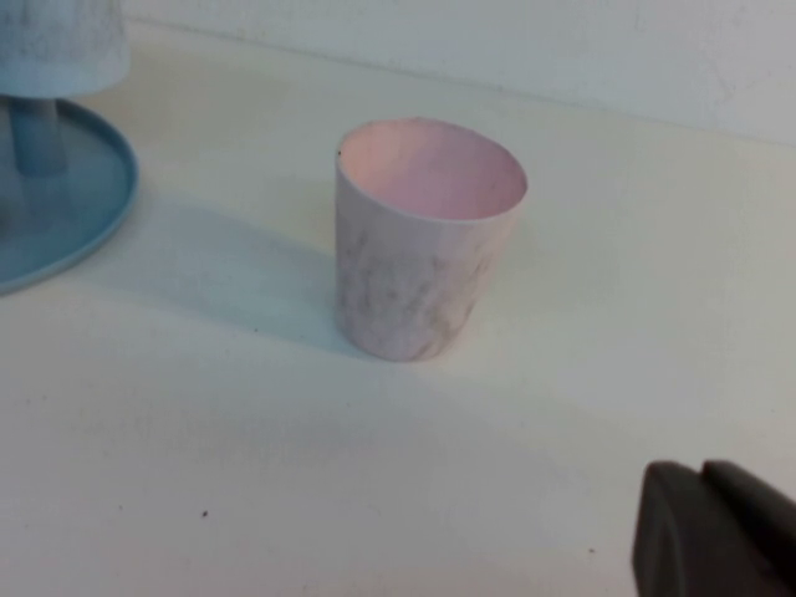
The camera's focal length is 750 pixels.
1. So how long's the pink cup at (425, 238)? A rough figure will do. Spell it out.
Ten centimetres
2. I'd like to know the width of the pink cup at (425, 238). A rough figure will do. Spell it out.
Seven centimetres
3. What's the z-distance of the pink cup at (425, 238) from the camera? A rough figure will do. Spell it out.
Twenty-seven centimetres
